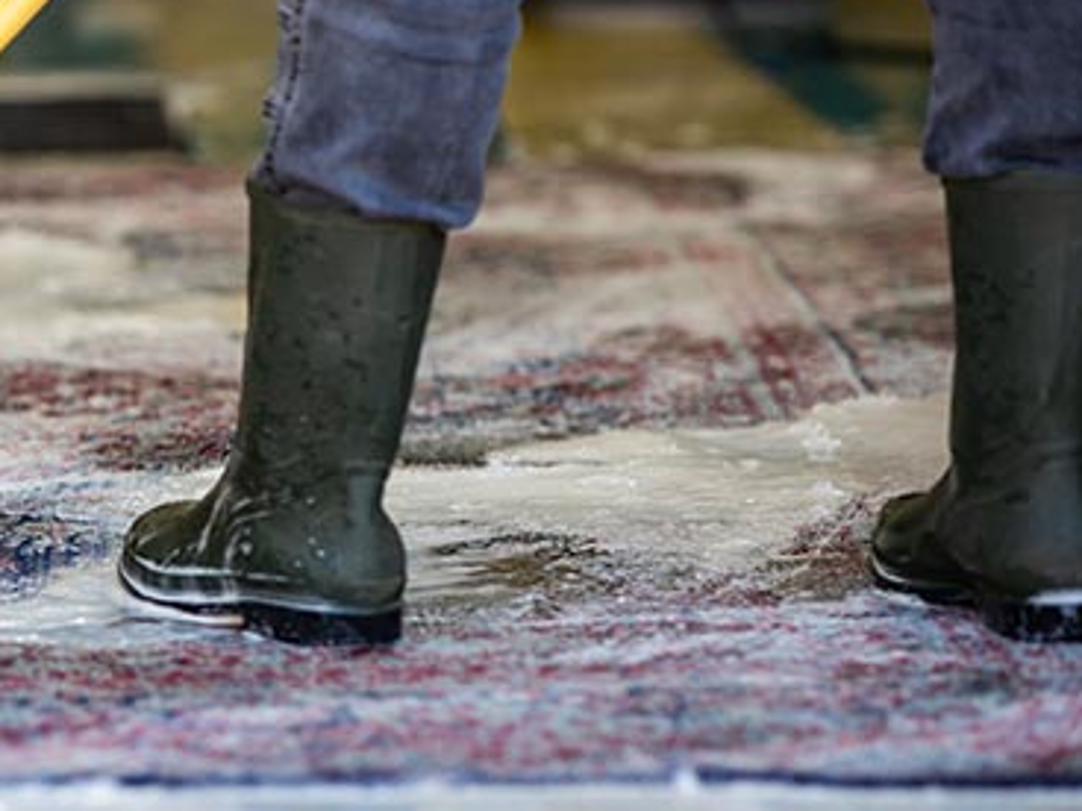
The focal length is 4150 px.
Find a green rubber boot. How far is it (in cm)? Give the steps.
Position in the image: (307, 439)
Opposite edges: (254, 627), (366, 221)
Size in pixels = √((366 − 254)² + (627 − 221)²) = 421 px
Actual size ≈ 31.7 cm
Distance from the camera = focal length × actual size ÷ size in pixels = 4150 × 31.7 ÷ 421 = 312.5 cm
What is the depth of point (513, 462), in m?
3.623
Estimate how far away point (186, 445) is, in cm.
370.3
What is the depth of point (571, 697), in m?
3.004
